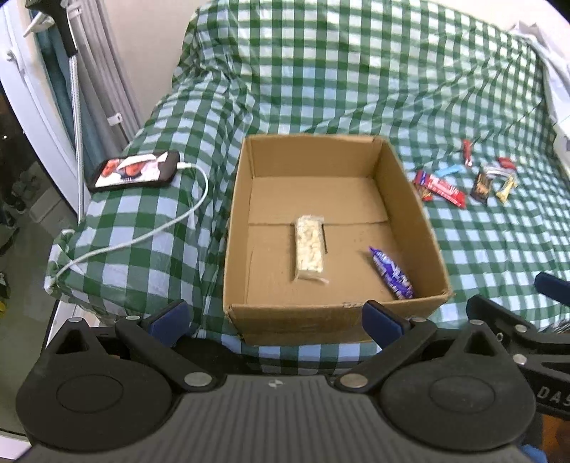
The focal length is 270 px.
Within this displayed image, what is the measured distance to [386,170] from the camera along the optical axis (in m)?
0.460

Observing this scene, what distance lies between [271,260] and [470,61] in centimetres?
80.9

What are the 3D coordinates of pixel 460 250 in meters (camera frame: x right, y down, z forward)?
(0.362, 0.025, 0.434)

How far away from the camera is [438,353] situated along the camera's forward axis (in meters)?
0.077

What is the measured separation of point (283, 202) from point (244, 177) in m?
0.092

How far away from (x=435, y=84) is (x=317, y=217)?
0.553 meters

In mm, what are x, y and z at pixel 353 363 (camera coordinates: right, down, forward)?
(115, 190, 357)

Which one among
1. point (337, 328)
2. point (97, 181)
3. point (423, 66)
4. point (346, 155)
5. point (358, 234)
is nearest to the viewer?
point (337, 328)

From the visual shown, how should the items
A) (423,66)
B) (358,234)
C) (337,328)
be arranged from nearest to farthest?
1. (337,328)
2. (358,234)
3. (423,66)

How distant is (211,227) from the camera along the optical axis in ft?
1.526

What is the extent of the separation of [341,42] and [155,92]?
71.5cm

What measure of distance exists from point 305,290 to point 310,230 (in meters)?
0.098

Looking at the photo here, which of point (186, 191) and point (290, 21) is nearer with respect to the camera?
point (186, 191)

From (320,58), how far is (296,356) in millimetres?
689

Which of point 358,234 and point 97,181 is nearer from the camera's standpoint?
point 97,181

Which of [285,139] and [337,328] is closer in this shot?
[337,328]

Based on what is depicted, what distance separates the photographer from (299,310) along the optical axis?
27.1cm

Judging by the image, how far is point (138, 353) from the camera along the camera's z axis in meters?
0.069

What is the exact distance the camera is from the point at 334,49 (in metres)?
0.557

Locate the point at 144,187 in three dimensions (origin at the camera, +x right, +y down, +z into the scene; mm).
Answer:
(-198, -75, 353)

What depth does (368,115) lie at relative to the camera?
23.86 inches

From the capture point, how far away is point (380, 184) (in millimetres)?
494

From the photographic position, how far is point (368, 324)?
125 millimetres
